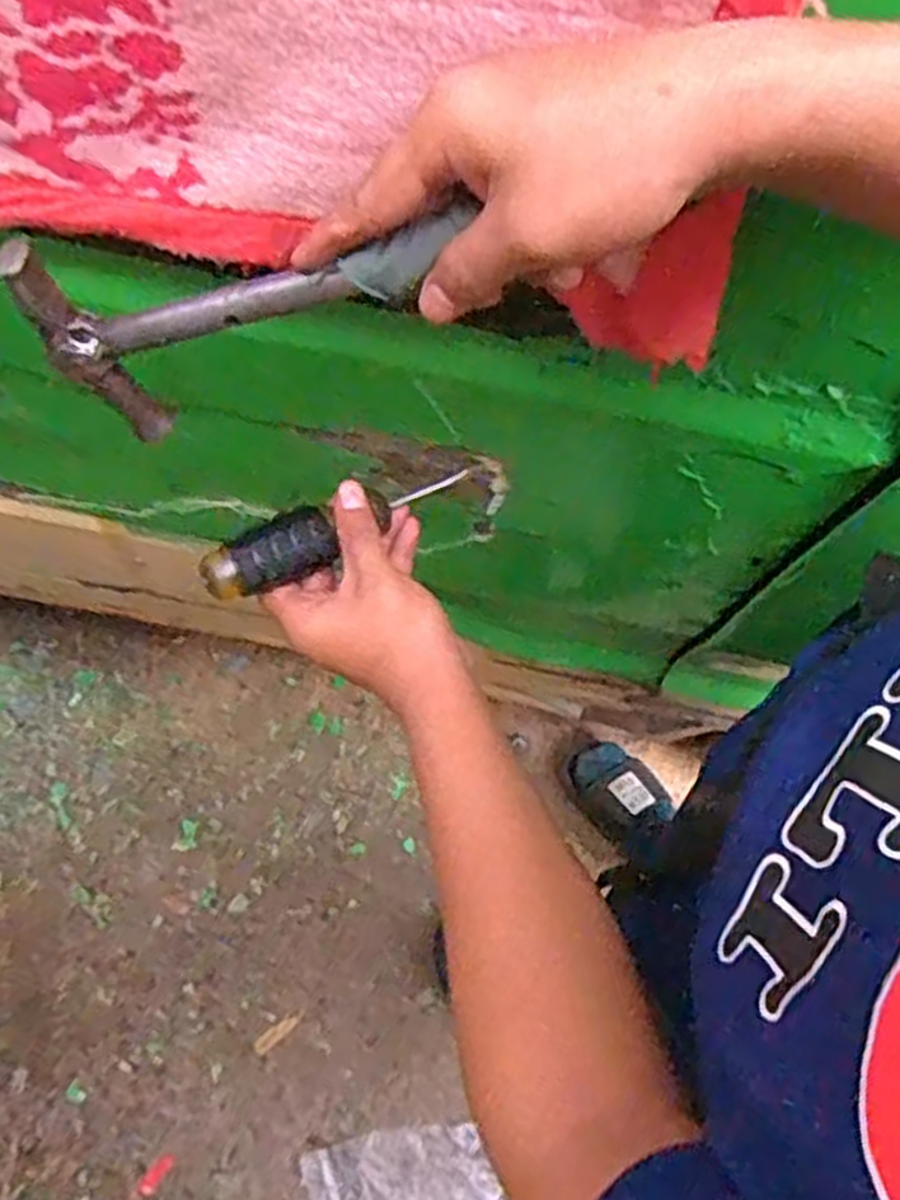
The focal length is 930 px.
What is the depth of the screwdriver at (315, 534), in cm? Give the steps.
Opposite edges: (209, 592), (470, 469)
True size across the line of sight ≈ 15.8 cm
Apparent size = √((470 - 209)² + (592 - 469)²) = 289 px
Depth = focal length · true size / apparent size = 930 · 15.8 / 289 = 50.8 cm
